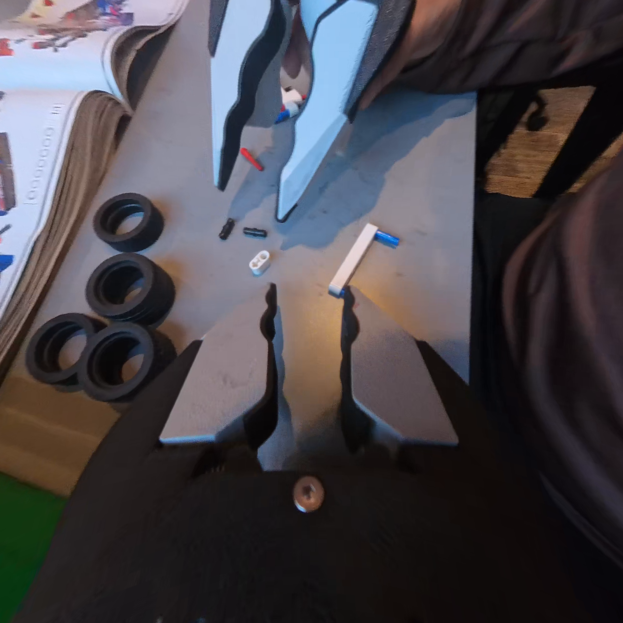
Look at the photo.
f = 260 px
Is the white beam seen at (353, 259) less than 400 mm out from the lens? Return a boolean.
Answer: True
If I'm looking through this camera, how far away is the open instruction book seen at (50, 134)? No need to be exact.
Answer: Around 188 mm
Measure the straight-line distance from the spot at pixel (488, 116) to the open instruction book seen at (50, 134). No need to be exact.
Answer: Around 918 mm
camera to the small white connector seen at (259, 264) distance pls
No need to be exact.
Answer: Around 170 mm
How far from the camera would you say the red pin seen at (250, 158) is? No need to be exact.
Answer: Around 205 mm
Is it the case that the spot at pixel (240, 285) lies farther from the camera than the spot at pixel (605, 153)? Return a boolean.
Answer: False
